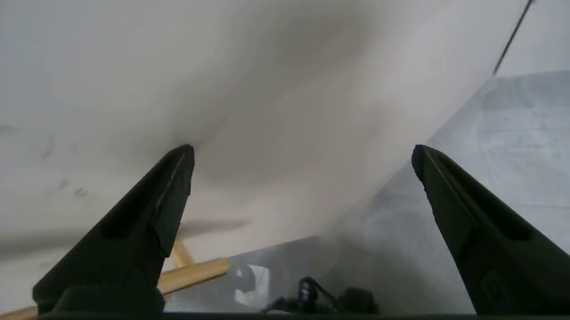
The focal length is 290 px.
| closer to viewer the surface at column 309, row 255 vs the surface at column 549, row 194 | the surface at column 549, row 194 |
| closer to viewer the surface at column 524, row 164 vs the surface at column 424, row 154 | the surface at column 424, row 154 |
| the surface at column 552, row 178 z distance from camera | 53.0 cm |
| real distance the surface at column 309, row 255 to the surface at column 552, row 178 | 52.6 cm |
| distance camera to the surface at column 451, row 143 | 61.5 cm |
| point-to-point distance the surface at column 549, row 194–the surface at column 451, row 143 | 18.6 cm |
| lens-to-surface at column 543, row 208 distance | 53.1 cm |
